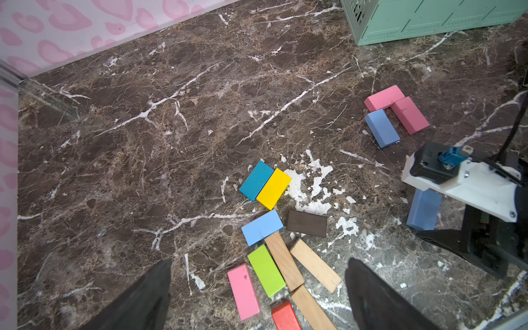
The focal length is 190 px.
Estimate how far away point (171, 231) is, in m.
0.306
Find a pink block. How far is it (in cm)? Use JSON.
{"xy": [246, 300], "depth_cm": 25.8}
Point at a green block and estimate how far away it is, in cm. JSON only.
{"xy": [263, 264], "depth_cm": 27.0}
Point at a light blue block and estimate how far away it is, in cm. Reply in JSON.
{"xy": [266, 223], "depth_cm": 28.5}
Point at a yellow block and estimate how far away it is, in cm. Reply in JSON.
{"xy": [279, 180], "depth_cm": 30.4}
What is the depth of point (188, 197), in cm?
32.0
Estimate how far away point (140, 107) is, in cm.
37.9
